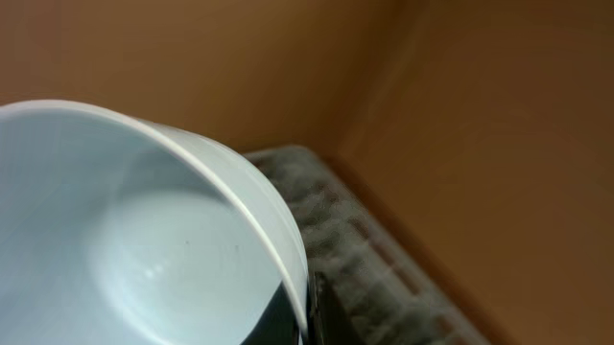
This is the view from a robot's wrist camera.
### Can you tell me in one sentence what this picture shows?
A pale, smooth, bowl-like object fills the left side of a close-up view, with a blurry dark grey slotted rack and a brown surface behind it.

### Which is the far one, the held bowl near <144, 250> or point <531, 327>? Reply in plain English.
The farther one is point <531, 327>.

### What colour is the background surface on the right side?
Brown

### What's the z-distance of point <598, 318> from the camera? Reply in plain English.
0.472 m.

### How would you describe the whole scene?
A pale, rounded, hollow object with a light rim is very close to the camera on the left, with dark gripper tips at its edge near the bottom. Behind it is a blurry grey object with rows of openings, like a rack. The rest of the background is a plain brown surface, with a darker band running through it.

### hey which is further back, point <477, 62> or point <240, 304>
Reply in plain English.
Point <477, 62> is further.

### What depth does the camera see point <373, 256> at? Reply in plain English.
That's 0.503 m.

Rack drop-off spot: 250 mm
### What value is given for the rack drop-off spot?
250 mm

